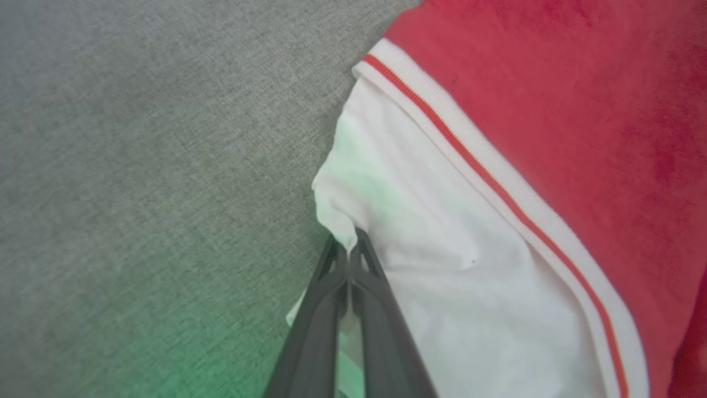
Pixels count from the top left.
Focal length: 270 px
distance from the surface at x=53, y=202 to the surface at x=50, y=307 - 3.4 cm
lens-to-surface at x=53, y=202 distance - 8.5 cm
camera-to-surface at x=53, y=199 distance - 8.5 cm
the surface at x=49, y=236 to the surface at x=62, y=155 straight line - 2.7 cm
the surface at x=47, y=118 depth from viewpoint - 8.8 cm
the surface at x=50, y=307 z distance from camera - 8.2 cm
